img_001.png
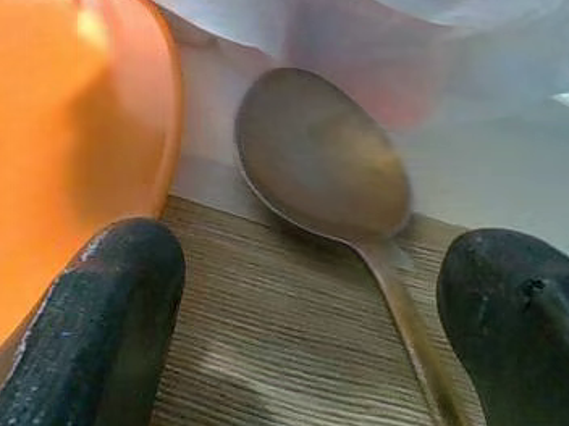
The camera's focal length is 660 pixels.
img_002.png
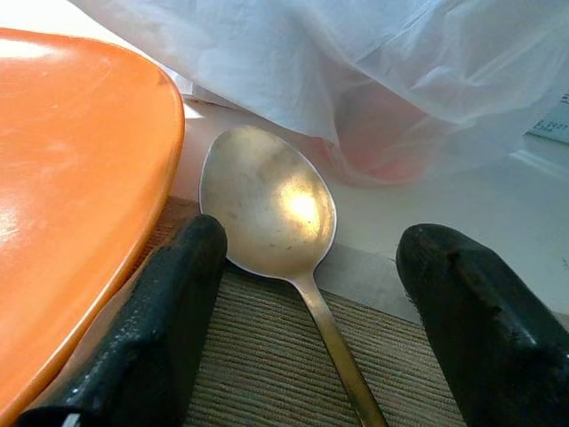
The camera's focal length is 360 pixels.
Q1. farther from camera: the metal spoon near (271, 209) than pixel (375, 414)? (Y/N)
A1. Y

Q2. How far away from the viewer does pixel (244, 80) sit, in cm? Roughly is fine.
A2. Pixel (244, 80) sits about 10cm away.

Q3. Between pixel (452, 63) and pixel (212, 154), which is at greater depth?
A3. Pixel (212, 154) is deeper.

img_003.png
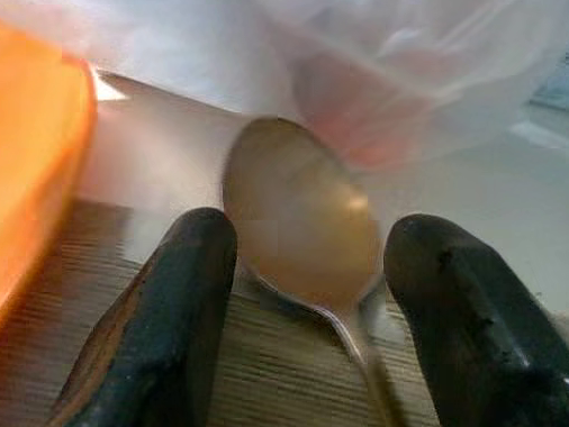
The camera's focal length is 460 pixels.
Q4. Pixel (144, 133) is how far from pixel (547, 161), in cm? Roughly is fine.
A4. About 14cm apart.

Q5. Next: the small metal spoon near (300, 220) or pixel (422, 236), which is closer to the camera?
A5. Pixel (422, 236), I think.

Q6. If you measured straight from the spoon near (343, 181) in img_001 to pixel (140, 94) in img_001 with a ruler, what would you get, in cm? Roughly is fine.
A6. Roughly 5cm.

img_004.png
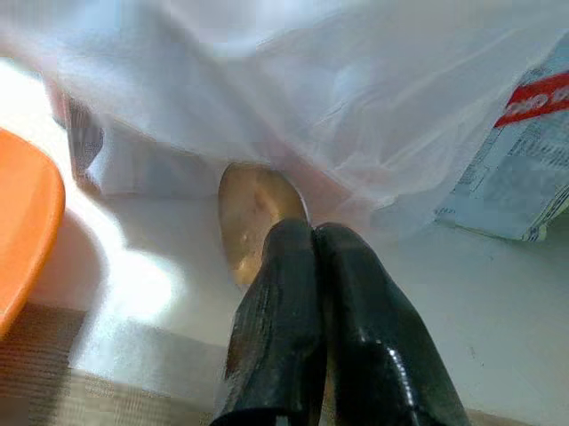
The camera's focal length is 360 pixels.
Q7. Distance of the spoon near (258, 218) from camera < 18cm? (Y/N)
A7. Y

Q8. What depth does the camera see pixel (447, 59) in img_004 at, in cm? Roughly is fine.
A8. 10cm, roughly.

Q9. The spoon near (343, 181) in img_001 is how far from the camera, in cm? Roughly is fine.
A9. Depth: 15cm.

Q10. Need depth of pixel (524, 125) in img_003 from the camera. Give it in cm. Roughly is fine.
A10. Somewhere near 19cm.

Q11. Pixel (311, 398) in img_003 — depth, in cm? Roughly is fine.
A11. Around 9cm.

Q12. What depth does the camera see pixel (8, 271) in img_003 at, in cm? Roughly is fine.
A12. 9cm, roughly.

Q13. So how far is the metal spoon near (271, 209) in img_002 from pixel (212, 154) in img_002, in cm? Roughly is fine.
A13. Just about 3cm.

